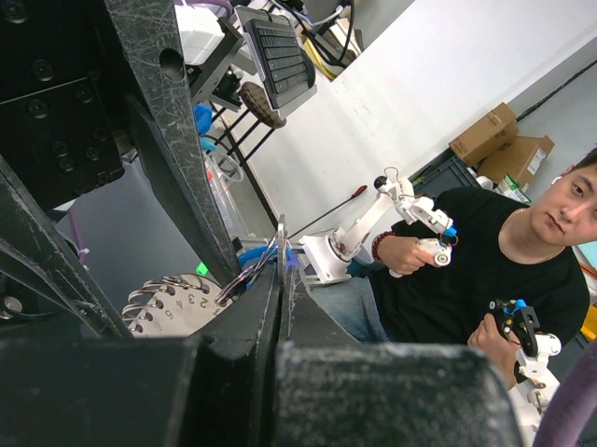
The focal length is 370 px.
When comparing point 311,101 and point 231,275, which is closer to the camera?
point 231,275

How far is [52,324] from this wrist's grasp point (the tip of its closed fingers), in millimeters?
479

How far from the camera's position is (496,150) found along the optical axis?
205.8 centimetres

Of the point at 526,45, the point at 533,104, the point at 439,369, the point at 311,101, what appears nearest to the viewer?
the point at 439,369

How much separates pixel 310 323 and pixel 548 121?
242.1 centimetres

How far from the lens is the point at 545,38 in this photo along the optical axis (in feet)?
5.987

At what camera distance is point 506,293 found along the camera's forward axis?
3.060 feet

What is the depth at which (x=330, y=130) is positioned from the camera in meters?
2.528

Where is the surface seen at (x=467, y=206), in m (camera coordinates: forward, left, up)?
(1.049, -0.492, 0.062)

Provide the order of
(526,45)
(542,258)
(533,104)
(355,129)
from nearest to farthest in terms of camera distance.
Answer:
(542,258) < (526,45) < (533,104) < (355,129)

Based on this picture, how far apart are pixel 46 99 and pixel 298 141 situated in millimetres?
2623

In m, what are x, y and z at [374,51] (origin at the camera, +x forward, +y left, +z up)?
(2.374, -0.508, 1.148)

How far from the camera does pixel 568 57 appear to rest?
1.772 meters

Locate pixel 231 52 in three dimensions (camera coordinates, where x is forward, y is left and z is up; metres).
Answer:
(0.434, 0.077, 0.209)

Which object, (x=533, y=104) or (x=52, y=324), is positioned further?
(x=533, y=104)

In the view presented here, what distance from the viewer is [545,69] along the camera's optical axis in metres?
1.820

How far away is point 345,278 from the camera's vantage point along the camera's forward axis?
1103 millimetres

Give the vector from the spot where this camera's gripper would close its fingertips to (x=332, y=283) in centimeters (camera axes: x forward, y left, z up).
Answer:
(92.4, -11.0, -14.6)

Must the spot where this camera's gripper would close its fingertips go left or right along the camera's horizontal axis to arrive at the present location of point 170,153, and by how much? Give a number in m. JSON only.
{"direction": "left", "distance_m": 0.035}

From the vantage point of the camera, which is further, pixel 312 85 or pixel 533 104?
pixel 533 104

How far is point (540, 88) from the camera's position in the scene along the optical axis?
1.909 metres

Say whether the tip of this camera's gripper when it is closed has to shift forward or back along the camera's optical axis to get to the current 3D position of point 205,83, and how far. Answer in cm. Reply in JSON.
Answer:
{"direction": "forward", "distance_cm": 29.2}

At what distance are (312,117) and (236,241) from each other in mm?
1950

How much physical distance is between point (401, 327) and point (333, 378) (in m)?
1.097

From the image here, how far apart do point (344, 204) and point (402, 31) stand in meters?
1.141

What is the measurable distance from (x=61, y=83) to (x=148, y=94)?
0.116 feet

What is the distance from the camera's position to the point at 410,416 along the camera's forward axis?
0.029m
